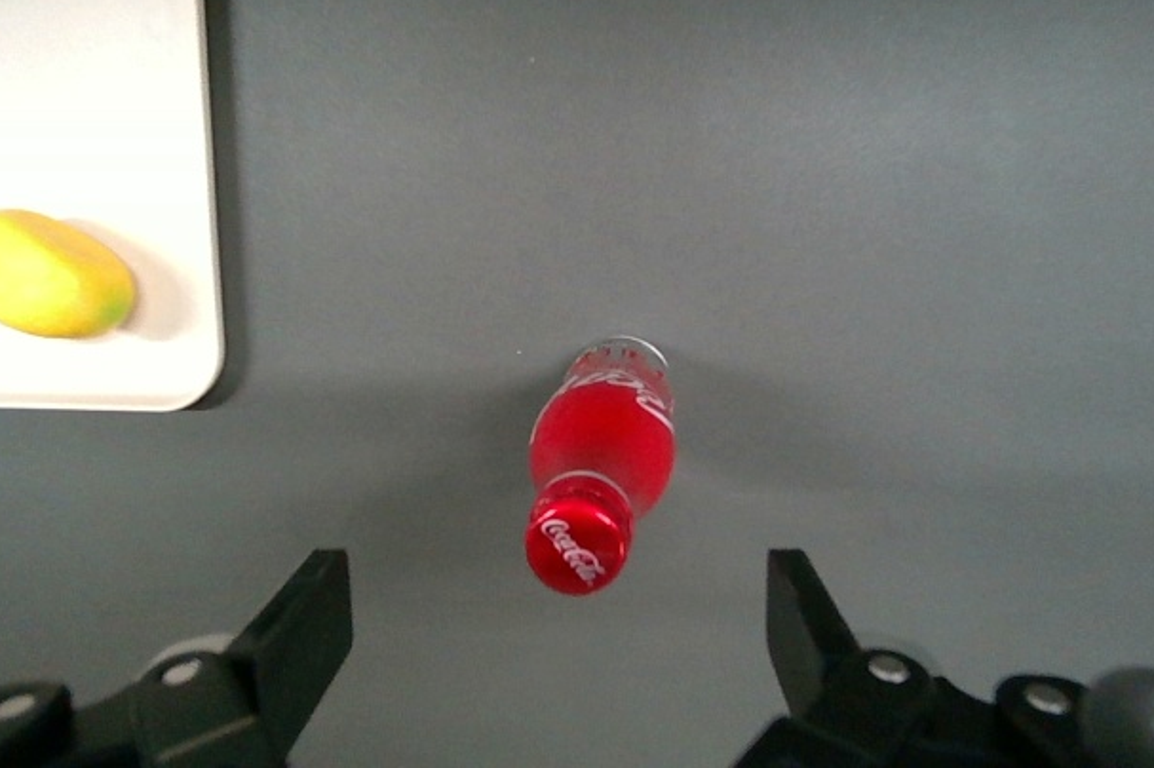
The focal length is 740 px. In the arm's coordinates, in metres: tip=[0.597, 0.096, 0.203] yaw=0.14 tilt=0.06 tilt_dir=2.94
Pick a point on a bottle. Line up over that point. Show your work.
Bottle: at (601, 462)
Going straight down, the gripper lands at: (565, 513)
Gap right in the picture ≈ 0.007 m
Gap up in the picture ≈ 0.002 m
Picture right, in the arm's axes = (cos(yaw), sin(yaw)) = (cos(0.14), sin(0.14)) = (0.990, 0.140)
Picture up, in the arm's axes = (-sin(yaw), cos(yaw)) = (-0.140, 0.990)
Move = gap right × picture right + gap up × picture up = 0.007 × (0.990, 0.140) + 0.002 × (-0.140, 0.990) = (0.007, 0.003) m
Target = tip + move = (0.597, 0.096) + (0.007, 0.003) = (0.604, 0.099) m
Length of the move = √(0.007² + 0.003²) = 0.008 m
Lined up before the move (within 0.02 m)? 0.008 < 0.02, so yes
